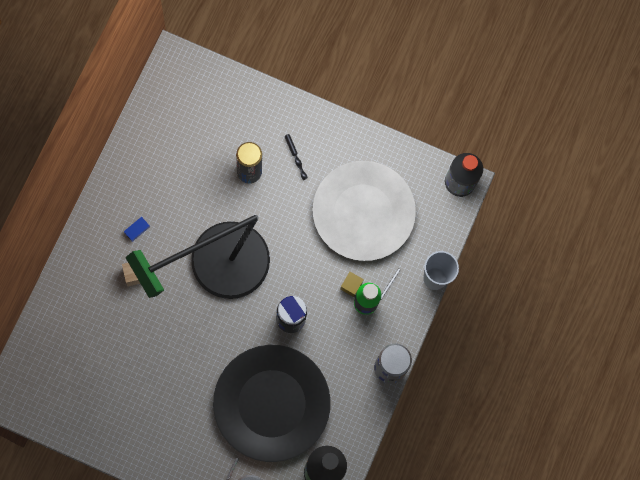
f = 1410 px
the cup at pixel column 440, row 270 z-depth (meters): 3.0
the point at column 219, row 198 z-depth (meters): 3.0
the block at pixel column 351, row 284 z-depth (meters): 2.9
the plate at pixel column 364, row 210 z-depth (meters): 3.0
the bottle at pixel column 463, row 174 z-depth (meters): 2.9
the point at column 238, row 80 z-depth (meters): 3.0
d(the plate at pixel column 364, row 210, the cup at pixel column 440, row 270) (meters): 0.2
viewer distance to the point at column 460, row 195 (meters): 3.0
